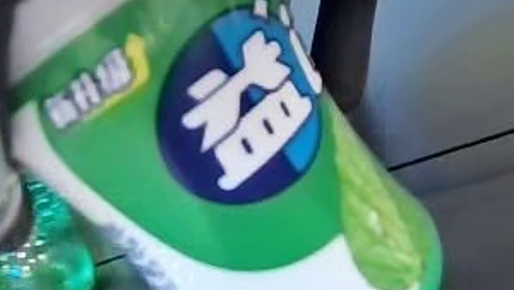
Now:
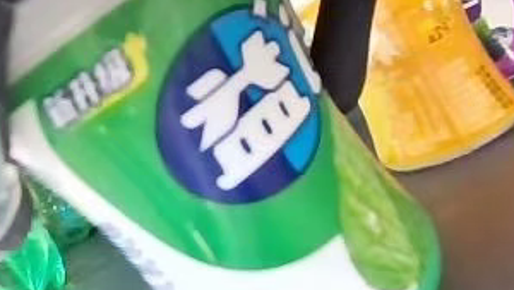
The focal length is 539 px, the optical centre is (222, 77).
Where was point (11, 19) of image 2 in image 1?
on the gripper
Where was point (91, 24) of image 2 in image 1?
moved
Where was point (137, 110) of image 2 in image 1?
moved
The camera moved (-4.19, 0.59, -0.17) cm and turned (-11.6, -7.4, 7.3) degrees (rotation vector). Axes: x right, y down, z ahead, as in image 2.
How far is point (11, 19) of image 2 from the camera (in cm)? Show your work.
Match in image 1: it moves with the camera, so can't triangulate
Depth ≈ 6.8 cm
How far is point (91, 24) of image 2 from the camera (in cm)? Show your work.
Match in image 1: it moved, so can't triangulate
Depth ≈ 7.5 cm
